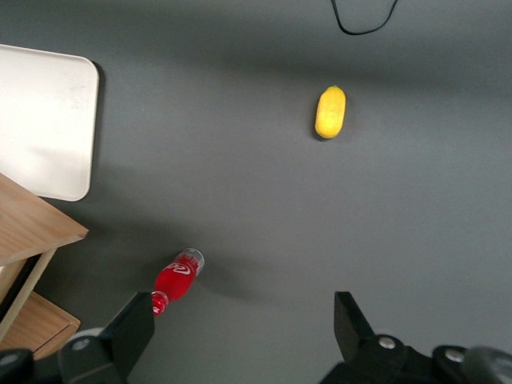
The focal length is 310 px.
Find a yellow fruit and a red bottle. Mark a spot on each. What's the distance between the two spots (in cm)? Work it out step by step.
Yellow fruit: at (330, 111), depth ≈ 51.2 cm
Red bottle: at (178, 280), depth ≈ 48.0 cm
Difference in the image plane ≈ 36.5 cm
Depth difference = 51.2 − 48.0 = 3.2 cm
Total distance = √(difference in the image plane² + depth difference²) = √(36.5² + 3.2²) = 36.6 cm
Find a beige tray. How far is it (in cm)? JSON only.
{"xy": [49, 120], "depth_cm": 57.9}
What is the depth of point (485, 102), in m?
0.551
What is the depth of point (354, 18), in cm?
54.0
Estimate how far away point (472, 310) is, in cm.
59.8
